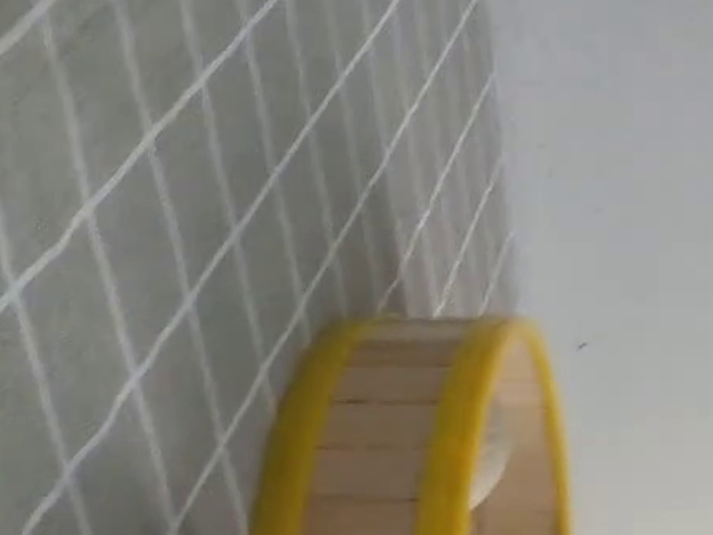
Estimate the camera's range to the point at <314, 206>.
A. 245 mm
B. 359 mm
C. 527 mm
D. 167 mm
C

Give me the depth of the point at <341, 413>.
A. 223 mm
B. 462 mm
B

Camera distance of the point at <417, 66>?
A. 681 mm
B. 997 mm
A

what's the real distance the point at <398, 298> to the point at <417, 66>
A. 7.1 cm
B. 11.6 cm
B

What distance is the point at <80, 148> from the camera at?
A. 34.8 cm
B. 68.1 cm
A

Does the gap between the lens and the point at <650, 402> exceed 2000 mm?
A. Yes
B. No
B

